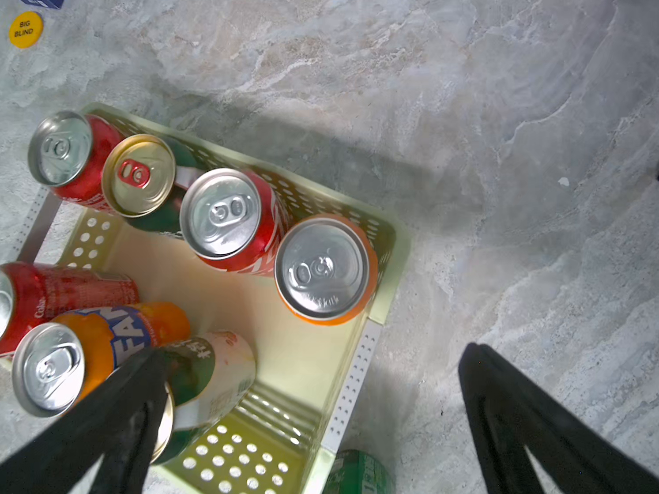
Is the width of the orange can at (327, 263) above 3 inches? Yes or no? no
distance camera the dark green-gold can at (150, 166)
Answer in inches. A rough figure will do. around 8 inches
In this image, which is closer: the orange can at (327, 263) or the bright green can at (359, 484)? the orange can
